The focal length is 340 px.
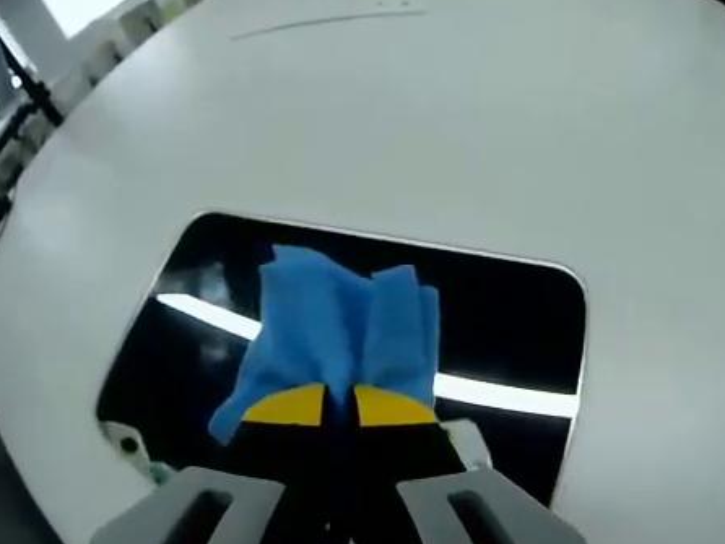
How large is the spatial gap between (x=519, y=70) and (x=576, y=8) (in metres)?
0.216

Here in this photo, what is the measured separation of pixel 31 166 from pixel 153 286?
61.4cm

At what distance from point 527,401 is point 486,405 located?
0.017 metres

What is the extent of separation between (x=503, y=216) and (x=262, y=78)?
26.5 cm

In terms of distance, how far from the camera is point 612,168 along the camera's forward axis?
161 mm

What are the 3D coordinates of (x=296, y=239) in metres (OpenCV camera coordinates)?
(-0.034, -0.017, 0.176)

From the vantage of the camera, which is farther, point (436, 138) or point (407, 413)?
point (436, 138)

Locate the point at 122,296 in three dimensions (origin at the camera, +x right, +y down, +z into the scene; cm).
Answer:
(-16.1, 2.1, 19.2)

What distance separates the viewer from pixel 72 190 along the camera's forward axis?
291 millimetres

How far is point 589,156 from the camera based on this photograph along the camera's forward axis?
0.550ft

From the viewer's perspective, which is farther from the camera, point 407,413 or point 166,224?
point 166,224

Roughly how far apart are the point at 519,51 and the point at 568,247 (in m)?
0.200

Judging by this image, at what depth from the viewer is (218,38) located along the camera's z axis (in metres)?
0.407

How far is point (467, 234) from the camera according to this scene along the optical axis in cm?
16.3

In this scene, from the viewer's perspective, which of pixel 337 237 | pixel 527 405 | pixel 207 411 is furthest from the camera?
pixel 337 237

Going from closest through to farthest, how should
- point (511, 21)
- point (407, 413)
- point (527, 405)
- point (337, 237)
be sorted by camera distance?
point (407, 413), point (527, 405), point (337, 237), point (511, 21)

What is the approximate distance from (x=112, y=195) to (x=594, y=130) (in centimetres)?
40.2

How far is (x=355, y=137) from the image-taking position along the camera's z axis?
0.701 ft

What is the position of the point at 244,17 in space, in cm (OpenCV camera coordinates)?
(-19.2, -43.4, 43.9)

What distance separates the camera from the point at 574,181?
0.535 ft

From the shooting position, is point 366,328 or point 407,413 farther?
point 366,328

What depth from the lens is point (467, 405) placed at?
0.122m

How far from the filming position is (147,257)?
7.99 inches
